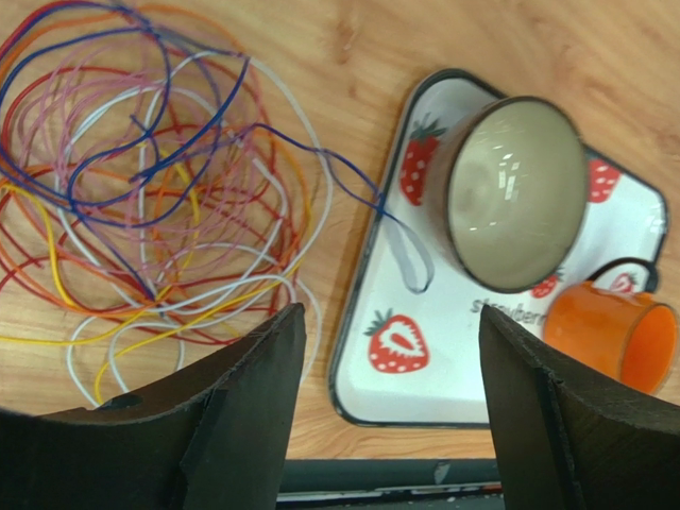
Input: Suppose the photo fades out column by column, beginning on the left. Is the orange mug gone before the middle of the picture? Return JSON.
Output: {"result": "no"}
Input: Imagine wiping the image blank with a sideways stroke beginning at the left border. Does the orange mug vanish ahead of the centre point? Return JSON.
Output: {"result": "no"}
